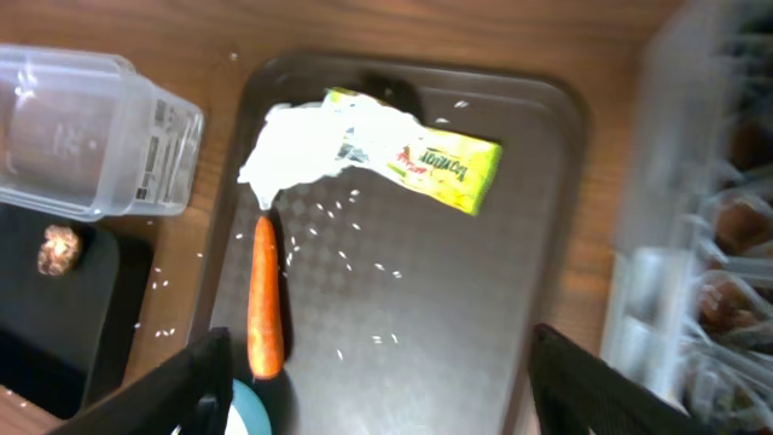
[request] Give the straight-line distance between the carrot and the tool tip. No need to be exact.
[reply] 0.26 m
